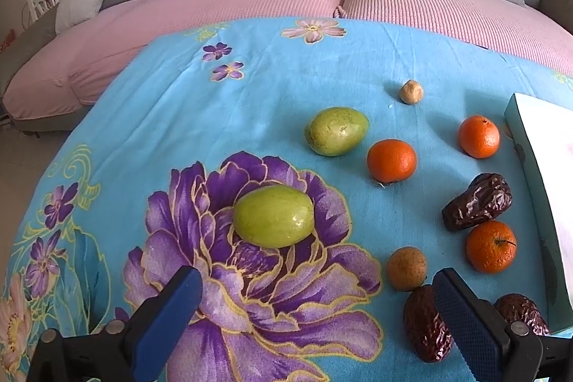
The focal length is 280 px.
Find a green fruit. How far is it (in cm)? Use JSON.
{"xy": [276, 216], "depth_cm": 15.7}
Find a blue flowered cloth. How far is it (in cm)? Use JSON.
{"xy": [293, 358], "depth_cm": 13.4}
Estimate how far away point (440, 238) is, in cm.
17.3
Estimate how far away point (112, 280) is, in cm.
15.7
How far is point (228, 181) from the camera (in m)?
0.203
